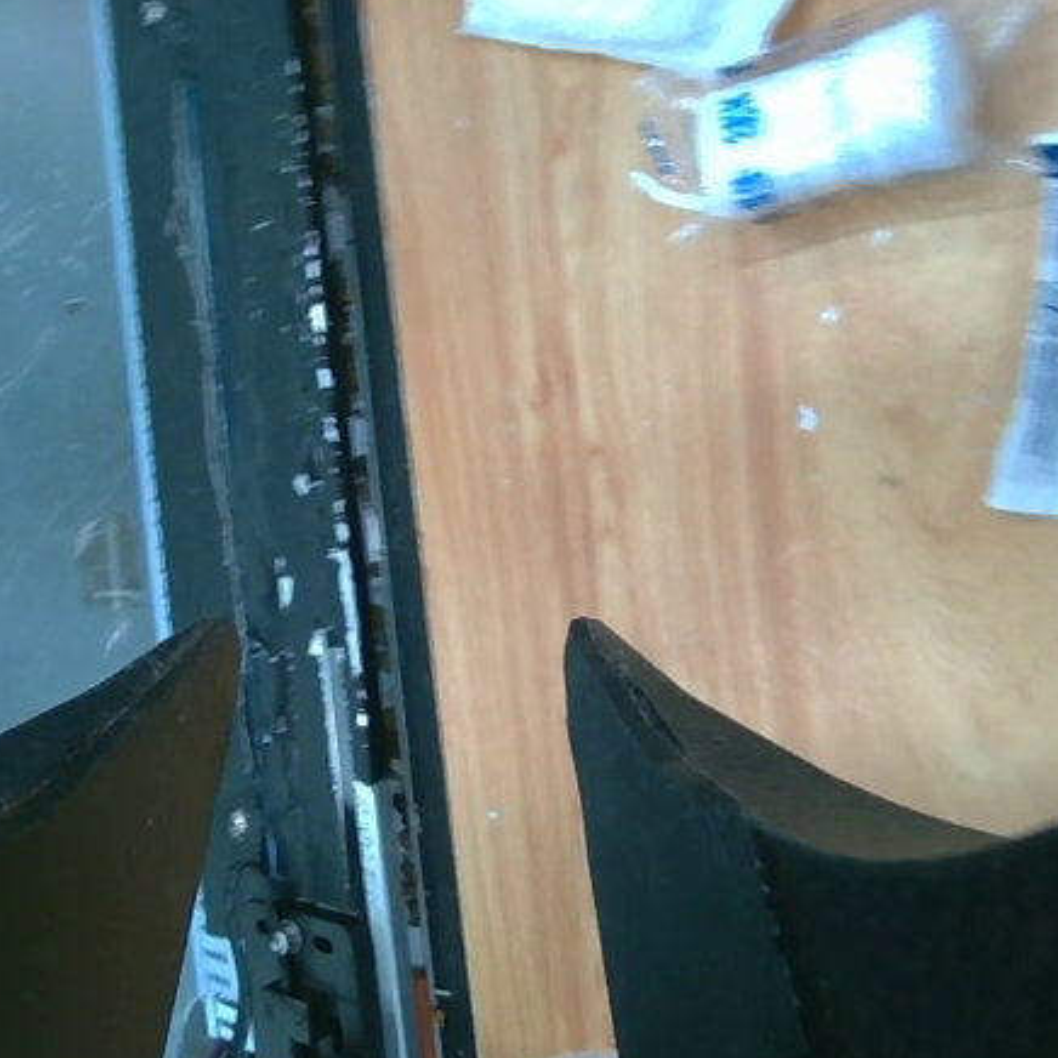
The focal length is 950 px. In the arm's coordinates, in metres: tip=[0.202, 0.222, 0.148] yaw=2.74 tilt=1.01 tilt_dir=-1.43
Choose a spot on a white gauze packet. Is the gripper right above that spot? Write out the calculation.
White gauze packet: pixel (692, 8)
Going straight down, the gripper lands at: (739, 569)
Error right in the picture: about -0.011 m
Error up in the picture: about 0.149 m
Picture right, in the arm's axes = (cos(yaw), sin(yaw)) = (cos(2.74), sin(2.74)) = (-0.920, 0.391)
Picture up, in the arm's axes = (-sin(yaw), cos(yaw)) = (-0.391, -0.920)
Move = error right * picture right + error up * picture up = -0.011 * (-0.920, 0.391) + 0.149 * (-0.391, -0.920) = (-0.048, -0.141) m
New position = tip + move = (0.202, 0.222) + (-0.048, -0.141) = (0.154, 0.081) m
Distance to move = sqrt((-0.048)^2 + (-0.141)^2) = 0.149 m
Lined up (within 0.02 m)? 0.149 >= 0.02, so no
